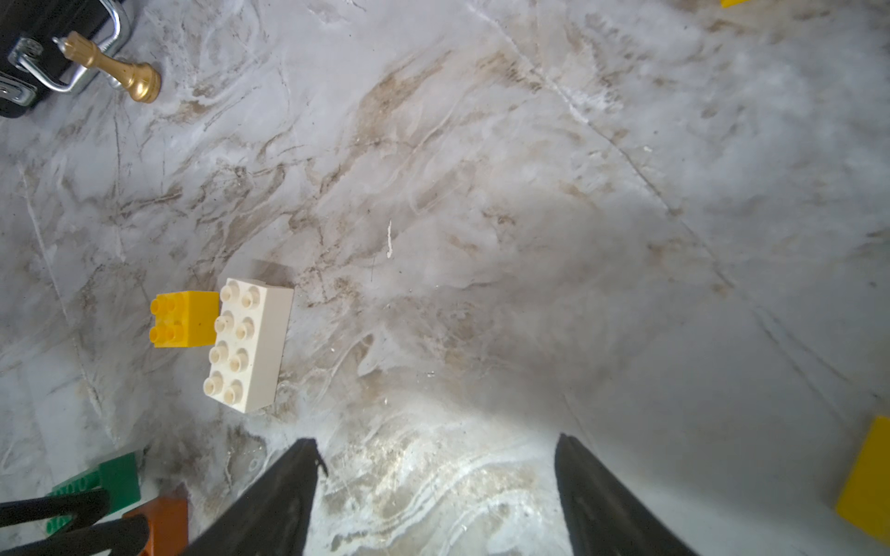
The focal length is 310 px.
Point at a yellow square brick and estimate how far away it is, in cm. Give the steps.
Pixel: (187, 311)
Endpoints: (183, 292), (185, 346)
Size in pixels = sqrt((185 - 183)**2 + (346 - 292)**2) = 54 px
Actual size ~ 3.1 cm
Depth = focal length * actual size / size in pixels = 310 * 3.1 / 54 = 17.8 cm
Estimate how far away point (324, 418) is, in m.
0.170
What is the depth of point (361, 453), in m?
0.160
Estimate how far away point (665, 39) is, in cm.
12.5
